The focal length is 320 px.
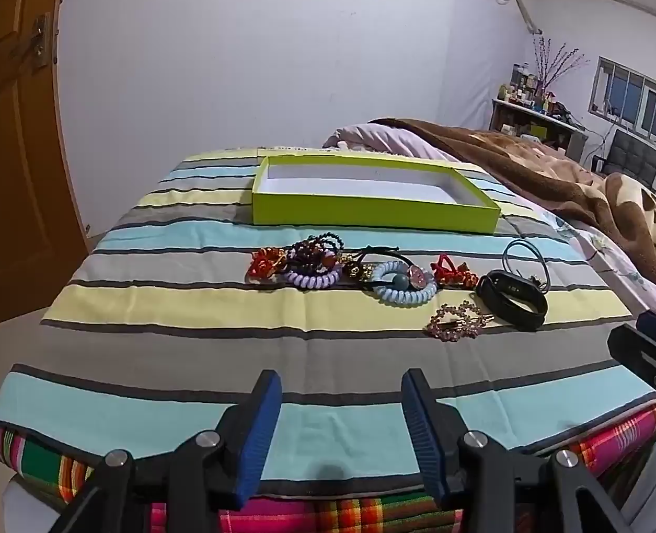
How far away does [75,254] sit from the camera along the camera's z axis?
2.780ft

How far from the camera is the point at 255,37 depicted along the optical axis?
1.10 meters

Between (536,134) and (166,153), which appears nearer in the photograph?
(166,153)

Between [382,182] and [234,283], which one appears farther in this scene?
[382,182]

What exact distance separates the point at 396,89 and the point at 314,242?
1.74 metres

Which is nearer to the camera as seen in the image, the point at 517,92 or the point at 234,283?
the point at 234,283

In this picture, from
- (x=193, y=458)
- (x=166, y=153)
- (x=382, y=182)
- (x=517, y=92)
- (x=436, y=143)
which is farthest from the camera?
(x=517, y=92)

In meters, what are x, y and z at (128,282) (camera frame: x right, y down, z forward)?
(-0.169, 0.010, 0.235)

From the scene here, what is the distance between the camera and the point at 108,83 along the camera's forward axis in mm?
890

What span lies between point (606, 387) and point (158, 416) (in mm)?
306

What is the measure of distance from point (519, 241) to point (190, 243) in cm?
36.8

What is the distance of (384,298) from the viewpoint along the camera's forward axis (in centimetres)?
23.7

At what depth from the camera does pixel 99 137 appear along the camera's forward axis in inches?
38.80

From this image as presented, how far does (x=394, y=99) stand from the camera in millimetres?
1646

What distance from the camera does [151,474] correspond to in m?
0.06

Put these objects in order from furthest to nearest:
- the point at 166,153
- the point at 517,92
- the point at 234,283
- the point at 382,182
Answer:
1. the point at 517,92
2. the point at 166,153
3. the point at 382,182
4. the point at 234,283

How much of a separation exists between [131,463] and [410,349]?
173mm

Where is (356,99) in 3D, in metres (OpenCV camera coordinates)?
(0.144, -0.885, 1.533)

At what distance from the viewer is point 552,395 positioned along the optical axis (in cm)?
16.2

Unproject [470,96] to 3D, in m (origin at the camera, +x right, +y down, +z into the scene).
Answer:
(1.004, -1.250, 1.930)

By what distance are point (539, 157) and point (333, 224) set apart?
49.41 inches

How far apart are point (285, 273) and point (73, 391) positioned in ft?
0.59

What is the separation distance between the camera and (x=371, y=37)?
53.33 inches
